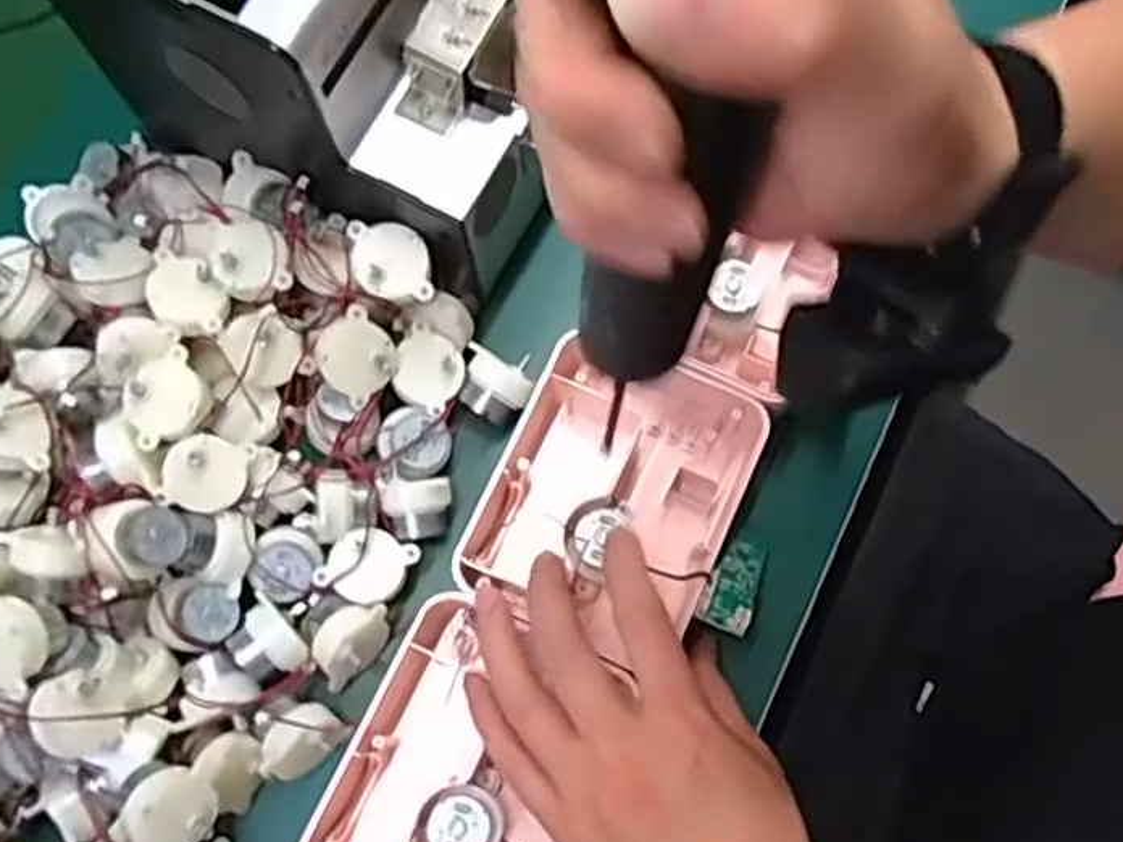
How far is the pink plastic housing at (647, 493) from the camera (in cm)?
40.8
